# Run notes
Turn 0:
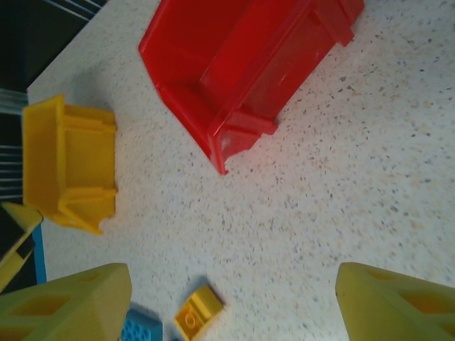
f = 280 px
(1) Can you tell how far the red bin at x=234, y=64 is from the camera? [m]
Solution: 0.276 metres.
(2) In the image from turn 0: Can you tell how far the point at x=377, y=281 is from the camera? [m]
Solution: 0.075 metres.
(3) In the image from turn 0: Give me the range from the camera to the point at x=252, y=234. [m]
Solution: 0.266 metres.
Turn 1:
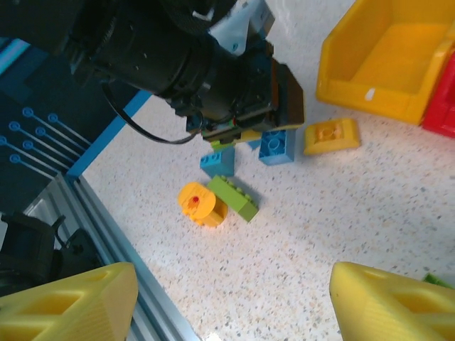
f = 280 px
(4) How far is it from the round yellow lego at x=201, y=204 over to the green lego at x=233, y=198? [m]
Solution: 0.042 metres.
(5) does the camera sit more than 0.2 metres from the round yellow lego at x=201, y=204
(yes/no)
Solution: Yes.
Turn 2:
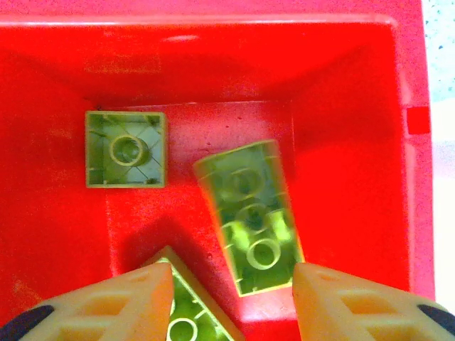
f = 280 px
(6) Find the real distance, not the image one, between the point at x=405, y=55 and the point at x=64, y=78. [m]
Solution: 0.110 metres.
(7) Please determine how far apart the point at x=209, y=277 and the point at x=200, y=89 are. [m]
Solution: 0.093 metres.
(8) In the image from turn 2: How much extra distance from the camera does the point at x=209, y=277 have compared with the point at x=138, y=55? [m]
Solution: 0.057 metres.
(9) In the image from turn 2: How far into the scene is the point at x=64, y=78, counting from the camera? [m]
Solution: 0.100 metres.
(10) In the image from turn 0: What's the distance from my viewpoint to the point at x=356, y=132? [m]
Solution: 0.212 metres.
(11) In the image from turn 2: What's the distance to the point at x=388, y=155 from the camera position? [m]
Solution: 0.081 metres.
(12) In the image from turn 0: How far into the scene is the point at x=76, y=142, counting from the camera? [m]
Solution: 0.350 metres.
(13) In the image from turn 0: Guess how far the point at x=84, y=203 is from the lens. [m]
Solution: 0.355 metres.
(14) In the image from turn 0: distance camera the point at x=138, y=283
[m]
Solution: 0.370 metres.
